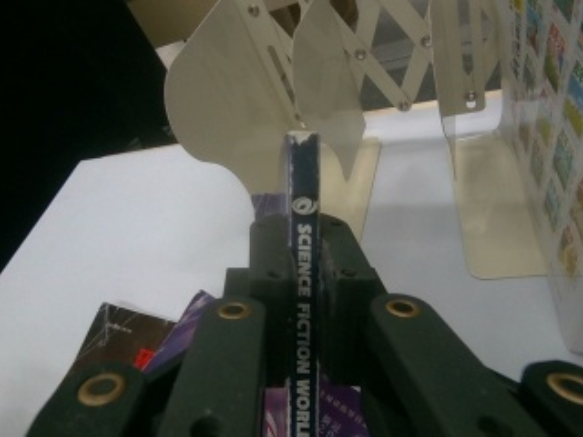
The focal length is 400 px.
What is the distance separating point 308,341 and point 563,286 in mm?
202

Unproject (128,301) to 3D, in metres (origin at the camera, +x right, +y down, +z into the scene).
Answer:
(-0.164, 0.083, 0.385)

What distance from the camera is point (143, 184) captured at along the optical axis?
508 mm

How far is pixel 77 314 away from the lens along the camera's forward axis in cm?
40.3

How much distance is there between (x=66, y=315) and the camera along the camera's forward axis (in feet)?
1.33

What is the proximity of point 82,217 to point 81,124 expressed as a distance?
3.908ft

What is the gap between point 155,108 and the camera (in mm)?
1581

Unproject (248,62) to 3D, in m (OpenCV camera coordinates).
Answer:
(-0.037, -0.133, 0.335)

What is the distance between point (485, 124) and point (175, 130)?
10.22 inches

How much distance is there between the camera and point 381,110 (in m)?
0.42

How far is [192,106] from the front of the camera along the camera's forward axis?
10.65 inches

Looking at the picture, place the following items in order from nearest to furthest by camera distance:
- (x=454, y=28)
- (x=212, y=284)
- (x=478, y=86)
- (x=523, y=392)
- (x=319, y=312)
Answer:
1. (x=523, y=392)
2. (x=319, y=312)
3. (x=454, y=28)
4. (x=478, y=86)
5. (x=212, y=284)

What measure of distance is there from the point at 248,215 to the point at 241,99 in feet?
0.39

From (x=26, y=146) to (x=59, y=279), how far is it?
1097mm

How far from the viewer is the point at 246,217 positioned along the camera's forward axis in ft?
1.30

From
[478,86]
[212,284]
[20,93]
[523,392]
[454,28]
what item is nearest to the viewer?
[523,392]

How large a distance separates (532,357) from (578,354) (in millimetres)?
22

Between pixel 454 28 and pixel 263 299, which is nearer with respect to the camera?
pixel 263 299

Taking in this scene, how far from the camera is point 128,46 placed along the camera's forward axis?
4.499ft

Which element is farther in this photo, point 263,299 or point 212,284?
point 212,284

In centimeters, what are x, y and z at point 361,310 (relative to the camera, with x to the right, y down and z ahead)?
(1.4, 1.8, 7.9)

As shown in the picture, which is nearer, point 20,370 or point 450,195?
point 450,195

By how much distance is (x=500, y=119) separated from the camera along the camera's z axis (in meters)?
0.34
